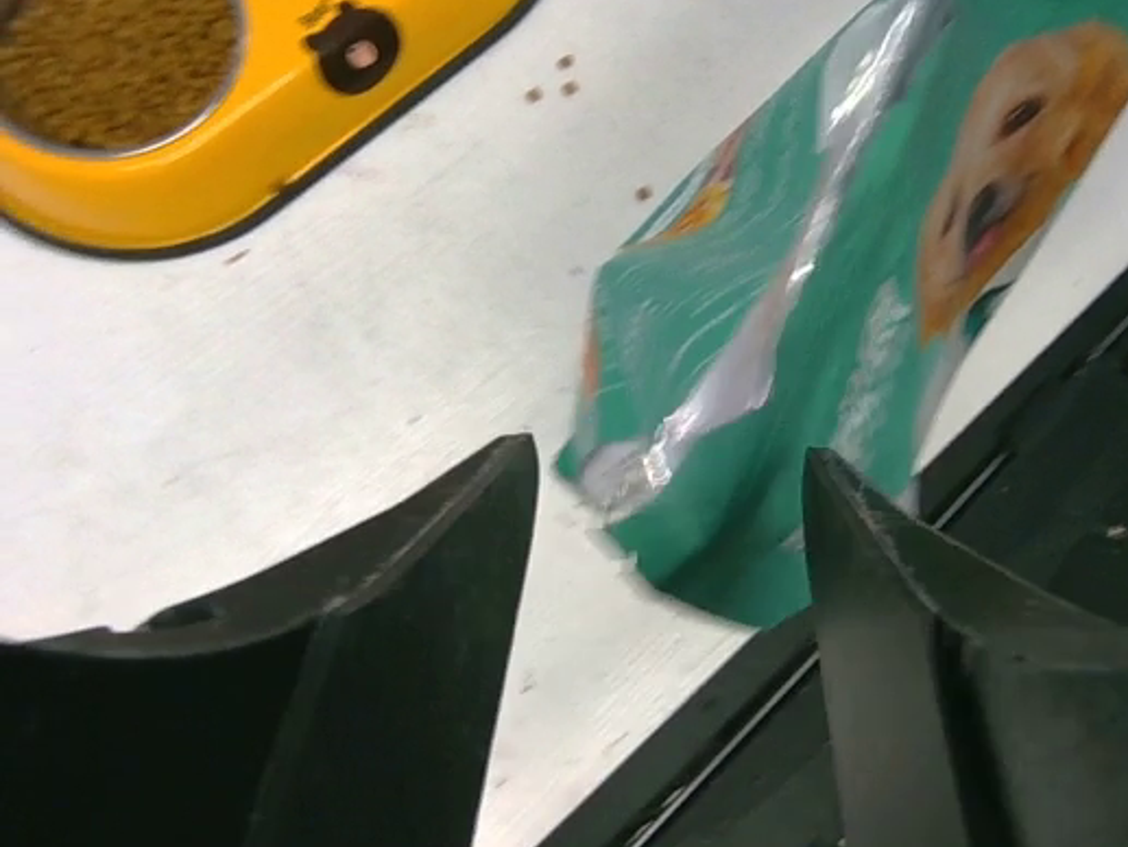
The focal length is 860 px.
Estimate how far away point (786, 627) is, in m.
0.487
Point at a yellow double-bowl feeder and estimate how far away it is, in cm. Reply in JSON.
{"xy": [210, 36], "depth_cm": 44.6}
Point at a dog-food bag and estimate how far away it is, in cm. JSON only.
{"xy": [797, 304], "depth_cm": 14.4}
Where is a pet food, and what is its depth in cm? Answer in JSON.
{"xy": [118, 49], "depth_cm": 44.3}
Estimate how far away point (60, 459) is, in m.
0.437
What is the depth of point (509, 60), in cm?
51.1
